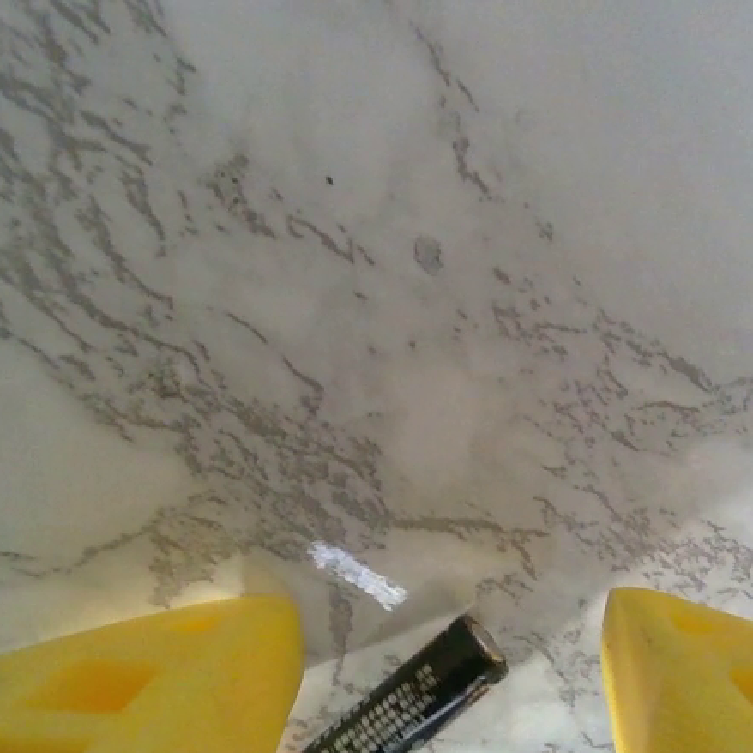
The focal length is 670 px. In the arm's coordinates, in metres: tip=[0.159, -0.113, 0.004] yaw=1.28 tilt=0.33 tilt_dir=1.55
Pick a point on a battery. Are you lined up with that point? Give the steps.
Battery: pixel (395, 721)
Going straight down, the gripper lands at: (441, 617)
Gap right in the image ≈ -0.010 m
Gap up in the image ≈ -0.008 m
Image right, in the arm's axes = (cos(yaw), sin(yaw)) = (cos(1.28), sin(1.28)) = (0.287, 0.958)
Image up, in the arm's axes = (-sin(yaw), cos(yaw)) = (-0.958, 0.287)
Move = gap right × image right + gap up × image up = -0.010 × (0.287, 0.958) + (-0.008) × (-0.958, 0.287) = (0.005, -0.012) m
Target = tip + move = (0.159, -0.113) + (0.005, -0.012) = (0.164, -0.125) m
Distance to move = √(0.005² + (-0.012)²) = 0.013 m
Lined up (within 0.02 m)? 0.013 < 0.02, so yes
